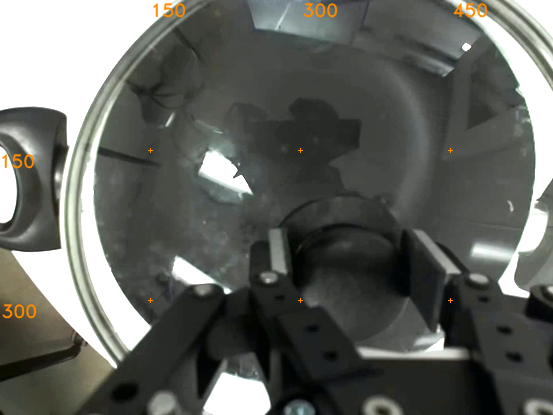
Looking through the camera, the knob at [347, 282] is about 6.2 inches away.
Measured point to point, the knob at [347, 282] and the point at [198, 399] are 2.9 inches apart.
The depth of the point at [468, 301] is 4.6 inches.
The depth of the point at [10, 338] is 50.5 inches.
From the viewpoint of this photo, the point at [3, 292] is 48.3 inches away.
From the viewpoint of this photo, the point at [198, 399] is 4.1 inches away.
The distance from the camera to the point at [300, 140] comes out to 8.2 inches.
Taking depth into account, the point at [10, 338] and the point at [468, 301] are 59.2 inches apart.
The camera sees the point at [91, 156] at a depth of 8.1 inches.
